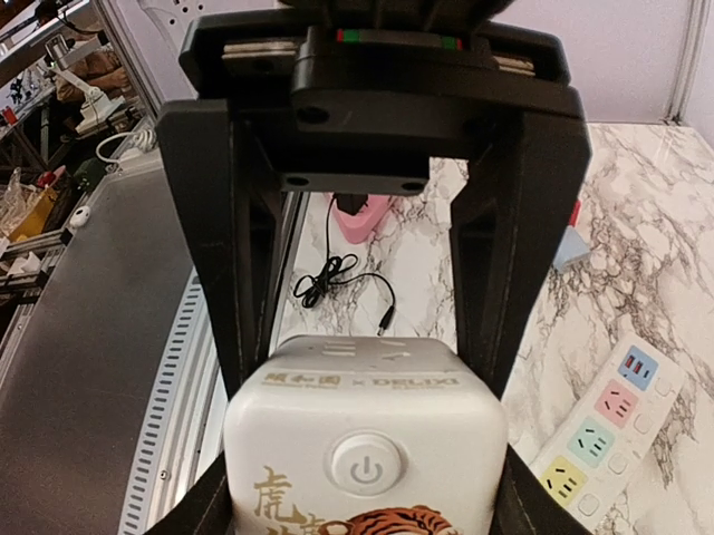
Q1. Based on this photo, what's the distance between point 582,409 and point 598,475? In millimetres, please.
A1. Around 58 mm

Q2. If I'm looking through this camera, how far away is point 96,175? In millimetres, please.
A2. Around 769 mm

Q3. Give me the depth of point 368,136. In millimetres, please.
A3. Around 111 mm

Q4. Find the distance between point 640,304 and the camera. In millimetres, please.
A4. Around 330 mm

